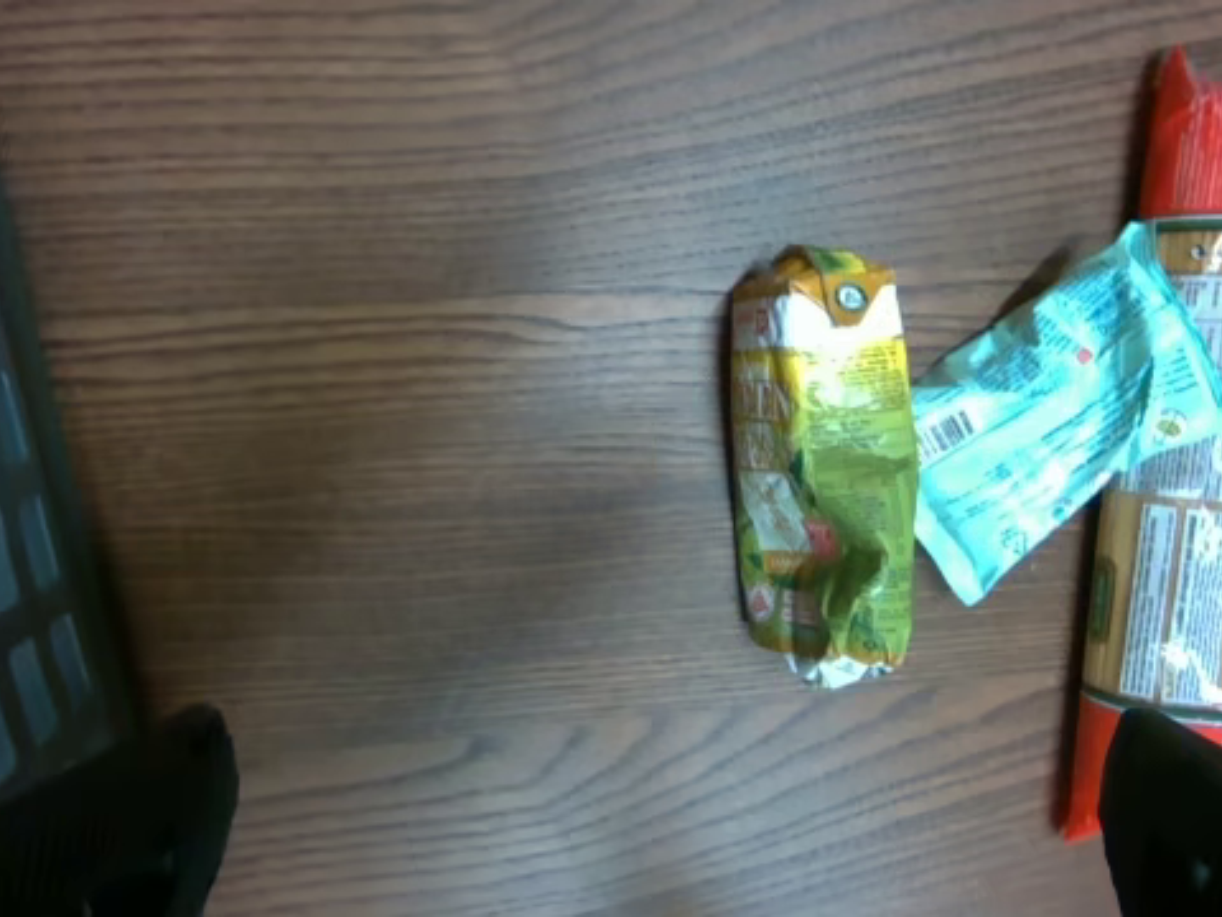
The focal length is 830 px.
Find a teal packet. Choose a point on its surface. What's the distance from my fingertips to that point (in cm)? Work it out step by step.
Where the fingertips would meet: pixel (648, 754), depth: about 9.5 cm
Teal packet: pixel (1078, 390), depth: about 29.1 cm
Ahead = object depth - fingertip depth = 29.1 - 9.5 = 19.6 cm
Right of the fingertips: about 15.0 cm
Down from the fingertips: about -5.9 cm
Total distance = sqrt(ahead^2 + right^2 + down^2) = sqrt(19.6^2 + 15.0^2 + (-5.9)^2) = 25.4 cm
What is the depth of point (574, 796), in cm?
32.1
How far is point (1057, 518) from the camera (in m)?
0.298
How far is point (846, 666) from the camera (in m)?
0.273
